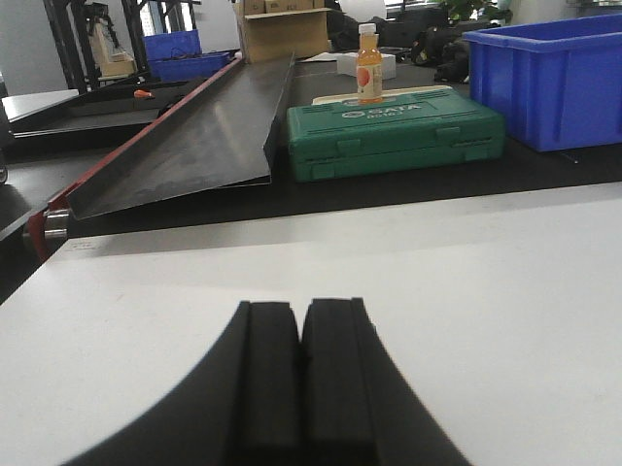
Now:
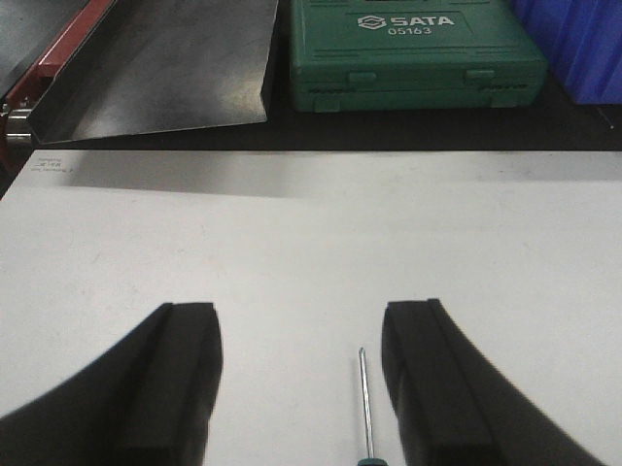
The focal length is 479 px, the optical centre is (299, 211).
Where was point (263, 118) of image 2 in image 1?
[268, 173]
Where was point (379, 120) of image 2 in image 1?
[370, 182]
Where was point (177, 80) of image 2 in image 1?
[194, 171]
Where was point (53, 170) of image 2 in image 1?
[84, 249]
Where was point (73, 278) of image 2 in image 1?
[97, 312]
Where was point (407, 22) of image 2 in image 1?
[382, 111]
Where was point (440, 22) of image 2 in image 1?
[410, 108]
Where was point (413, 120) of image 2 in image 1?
[400, 179]
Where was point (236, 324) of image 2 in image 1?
hidden
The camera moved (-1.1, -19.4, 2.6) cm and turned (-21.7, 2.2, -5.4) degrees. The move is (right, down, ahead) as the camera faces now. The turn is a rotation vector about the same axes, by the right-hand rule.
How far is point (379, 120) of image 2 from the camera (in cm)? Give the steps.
Match in image 1: (370, 182)
Lens distortion: small
Corrected for the turn = (370, 182) rotated by (21.7, -2.2, 5.4) degrees = (369, -6)
Shift in y = -6 − 120 = -126 px
Pixels from centre = -6 − 211 = -217 px
Depth = (focal length × move down − pixels from centre × move ahead) ÷ shift = (479 × (-19.4) − (-217) × 2.6) ÷ (-126) = (-9292.6 − (-564.2)) ÷ (-126) = -8728.4 ÷ (-126) = 69.3 cm
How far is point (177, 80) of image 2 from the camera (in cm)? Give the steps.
Match in image 1: (194, 171)
Lens distortion: small
Corrected for the turn = (194, 171) rotated by (21.7, -2.2, 5.4) degrees = (175, -41)
Shift in y = -41 − 80 = -121 px
Pixels from centre = -41 − 211 = -252 px
Depth = (focal length × move down − pixels from centre × move ahead) ÷ shift = (479 × (-19.4) − (-252) × 2.6) ÷ (-121) = (-9292.6 − (-655.2)) ÷ (-121) = -8637.4 ÷ (-121) = 71.4 cm
